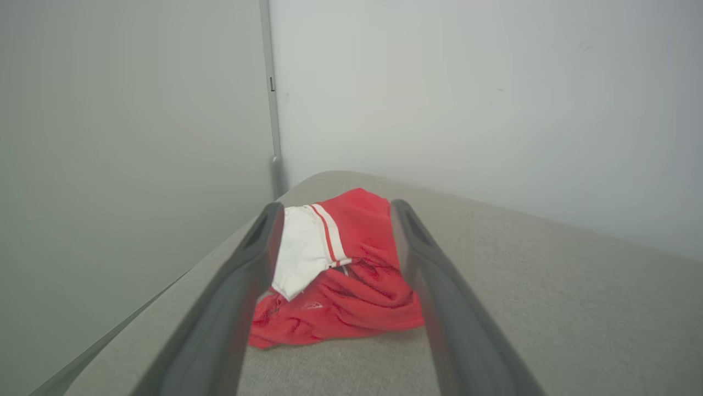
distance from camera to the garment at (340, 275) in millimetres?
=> 242
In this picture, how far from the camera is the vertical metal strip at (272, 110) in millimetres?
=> 763
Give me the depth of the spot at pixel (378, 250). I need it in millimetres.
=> 240
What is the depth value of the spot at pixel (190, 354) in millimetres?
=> 54
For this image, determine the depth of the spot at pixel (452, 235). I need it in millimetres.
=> 372
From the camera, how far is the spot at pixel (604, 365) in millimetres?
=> 224
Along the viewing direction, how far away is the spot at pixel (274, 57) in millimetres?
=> 711
